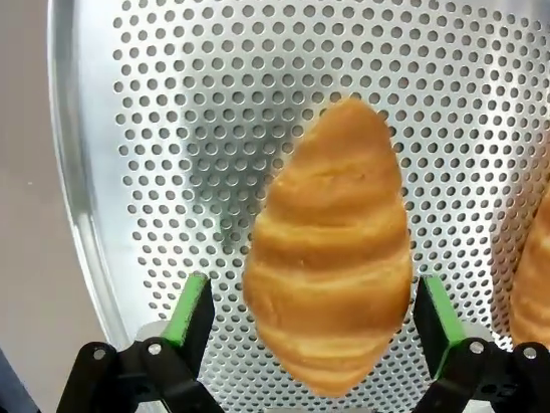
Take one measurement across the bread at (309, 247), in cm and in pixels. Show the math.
Actual span: about 6.0 cm
Edge pixels: (251, 247), (408, 247)
Span in the image = 408 - 251 = 157 px
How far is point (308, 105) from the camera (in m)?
0.15
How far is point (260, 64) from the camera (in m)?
0.14
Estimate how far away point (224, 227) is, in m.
0.16
